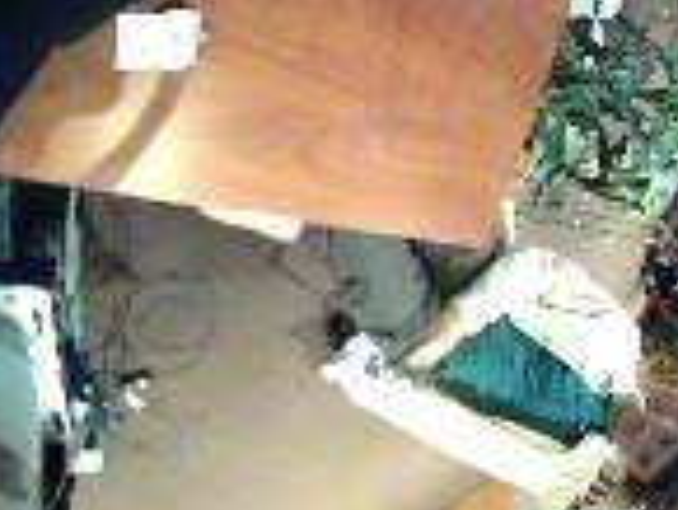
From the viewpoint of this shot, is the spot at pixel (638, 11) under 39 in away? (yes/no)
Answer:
no
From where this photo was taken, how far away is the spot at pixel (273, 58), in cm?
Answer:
Depth: 23.1 cm.
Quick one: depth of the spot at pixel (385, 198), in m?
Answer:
The spot at pixel (385, 198) sits about 0.335 m away.
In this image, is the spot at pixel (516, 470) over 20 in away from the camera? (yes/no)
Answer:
yes
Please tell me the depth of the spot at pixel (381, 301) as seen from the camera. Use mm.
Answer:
Roughly 669 mm from the viewpoint.
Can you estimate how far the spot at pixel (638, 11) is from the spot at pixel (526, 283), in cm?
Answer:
Somewhere around 270.1 cm.
